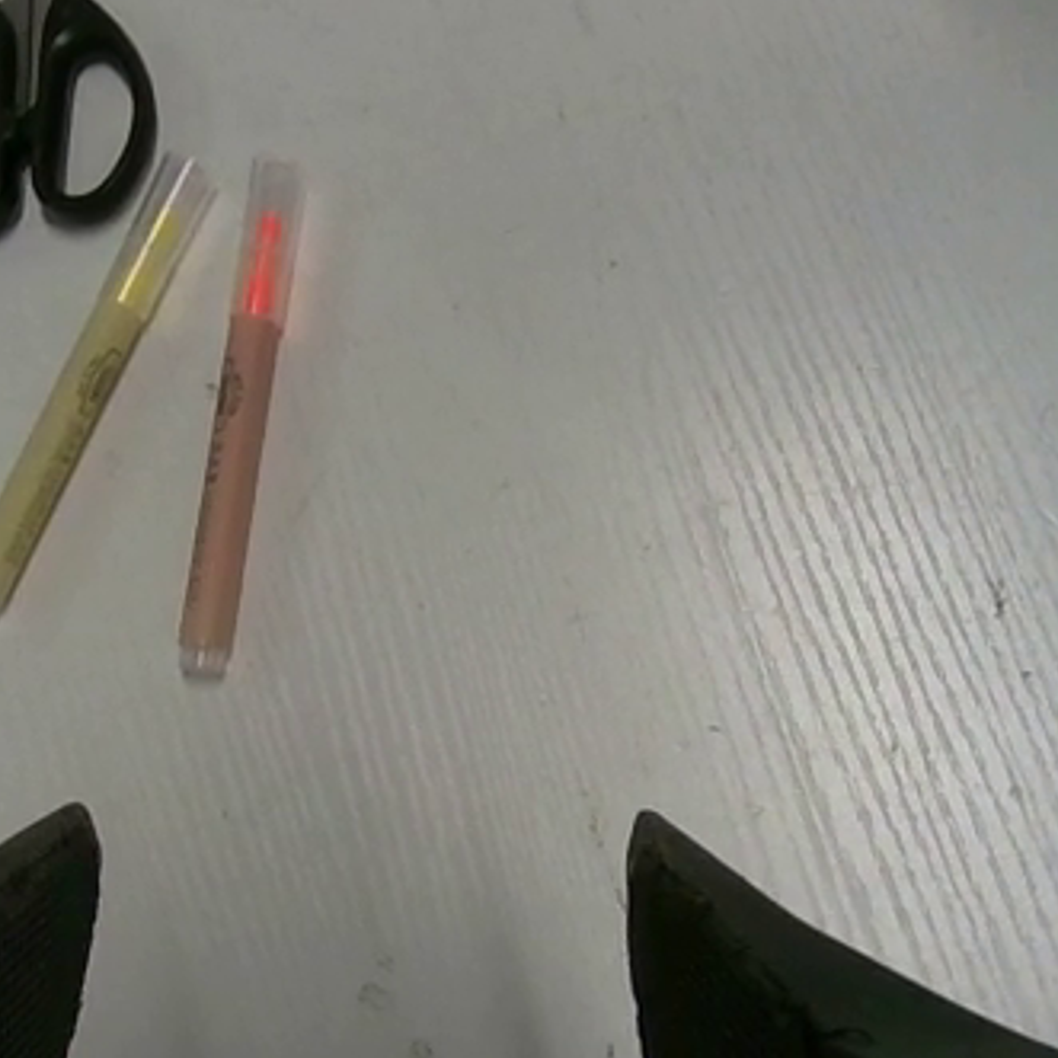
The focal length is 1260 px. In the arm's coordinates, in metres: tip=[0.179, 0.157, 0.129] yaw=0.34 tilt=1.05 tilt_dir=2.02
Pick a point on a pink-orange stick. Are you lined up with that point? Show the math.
Pink-orange stick: at (228, 429)
Spot straight below the gripper: (480, 867)
Gap right in the image ≈ -0.055 m
Gap up in the image ≈ 0.096 m
Image right, in the arm's axes = (cos(yaw), sin(yaw)) = (cos(0.34), sin(0.34)) = (0.943, 0.333)
Image up, in the arm's axes = (-sin(yaw), cos(yaw)) = (-0.333, 0.943)
Move = gap right × image right + gap up × image up = -0.055 × (0.943, 0.333) + 0.096 × (-0.333, 0.943) = (-0.084, 0.072) m
Goal = tip + move = (0.179, 0.157) + (-0.084, 0.072) = (0.095, 0.229) m
Distance to move = √((-0.084)² + 0.072²) = 0.111 m
Lined up (within 0.02 m)? 0.111 ≥ 0.02, so no
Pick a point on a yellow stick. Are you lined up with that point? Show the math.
Yellow stick: at (75, 397)
Spot straight below the gripper: (480, 867)
Gap right in the image ≈ -0.093 m
Gap up in the image ≈ 0.106 m
Image right, in the arm's axes = (cos(yaw), sin(yaw)) = (cos(0.34), sin(0.34)) = (0.943, 0.333)
Image up, in the arm's axes = (-sin(yaw), cos(yaw)) = (-0.333, 0.943)
Move = gap right × image right + gap up × image up = -0.093 × (0.943, 0.333) + 0.106 × (-0.333, 0.943) = (-0.123, 0.069) m
Goal = tip + move = (0.179, 0.157) + (-0.123, 0.069) = (0.056, 0.226) m
Distance to move = √((-0.123)² + 0.069²) = 0.141 m
Lined up (within 0.02 m)? 0.141 ≥ 0.02, so no
